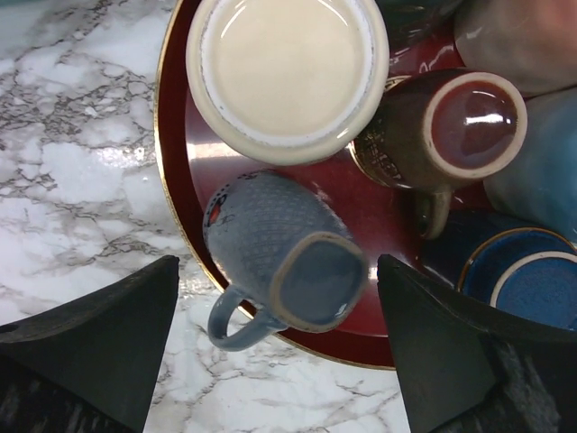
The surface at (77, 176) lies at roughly 24.0 centimetres from the camera.
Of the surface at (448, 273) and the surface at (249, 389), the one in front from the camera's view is the surface at (448, 273).
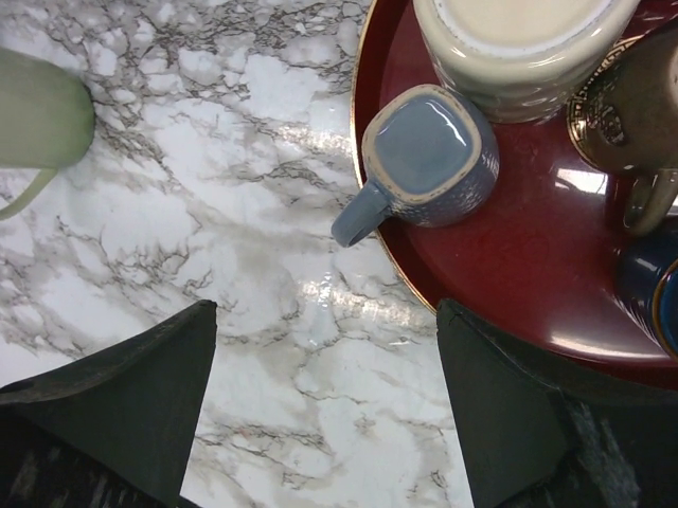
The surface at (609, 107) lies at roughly 17.4 centimetres from the camera.
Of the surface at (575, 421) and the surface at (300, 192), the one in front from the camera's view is the surface at (575, 421).
